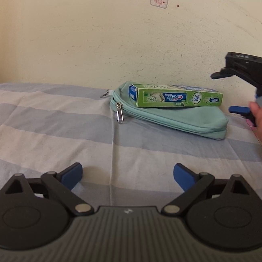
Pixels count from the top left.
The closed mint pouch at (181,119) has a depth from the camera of 223 millimetres.
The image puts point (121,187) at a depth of 141 millimetres.
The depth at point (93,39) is 254 millimetres.
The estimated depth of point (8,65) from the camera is 262 millimetres.
